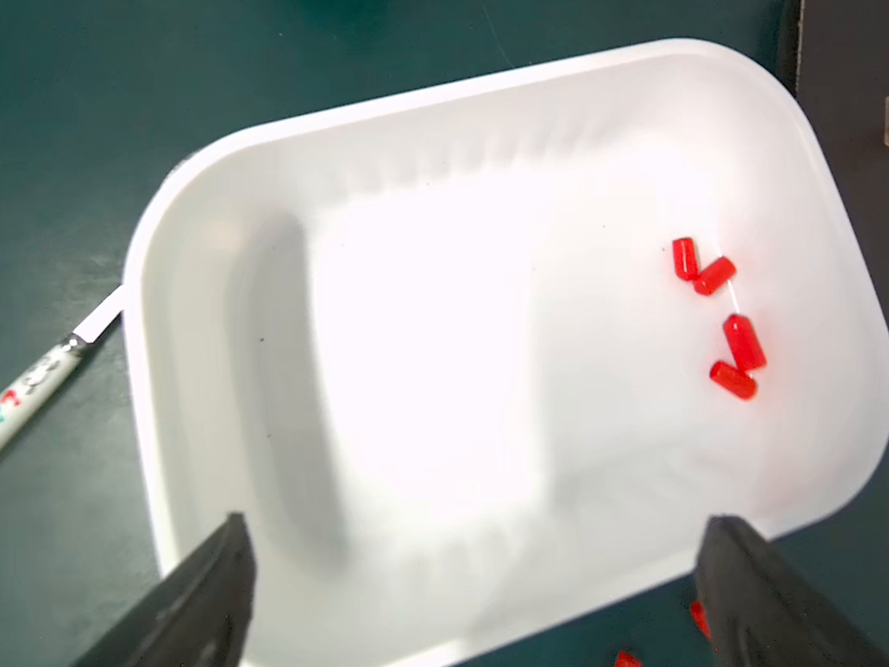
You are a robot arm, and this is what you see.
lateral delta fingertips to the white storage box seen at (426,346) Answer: 1.9 centimetres to the left
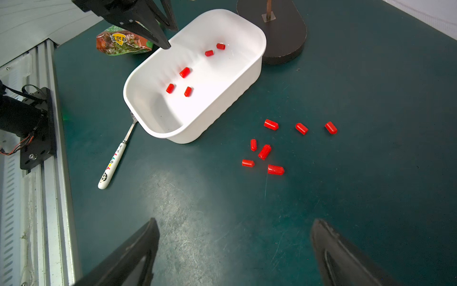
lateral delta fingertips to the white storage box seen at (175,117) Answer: 11.6 centimetres to the left
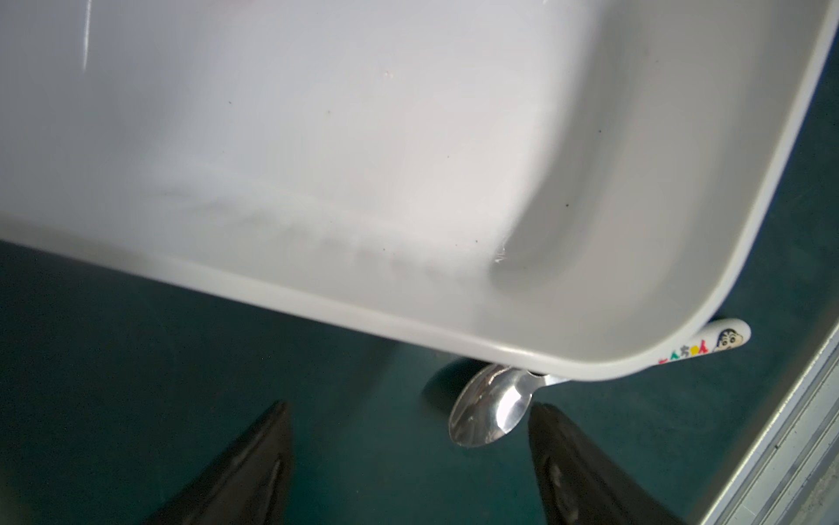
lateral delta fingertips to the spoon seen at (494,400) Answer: 3.6 centimetres to the right
